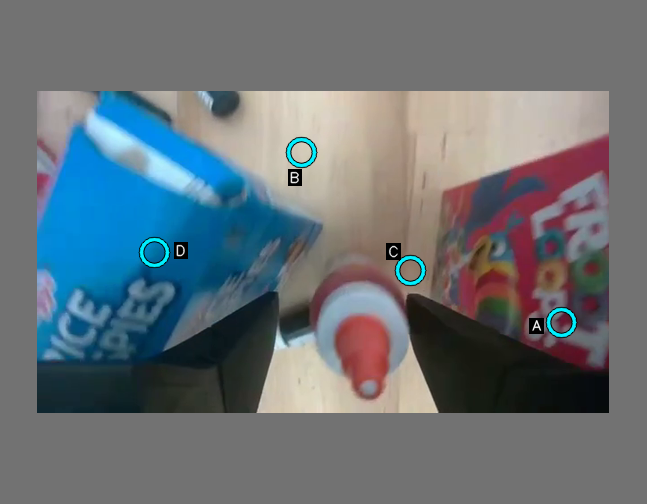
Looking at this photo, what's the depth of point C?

17.4 centimeters.

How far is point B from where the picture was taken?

Around 17.2 centimeters.

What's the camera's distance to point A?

Around 7.4 centimeters.

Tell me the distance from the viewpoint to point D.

That's 5.0 centimeters.

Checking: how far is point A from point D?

Close to 9.5 centimeters.

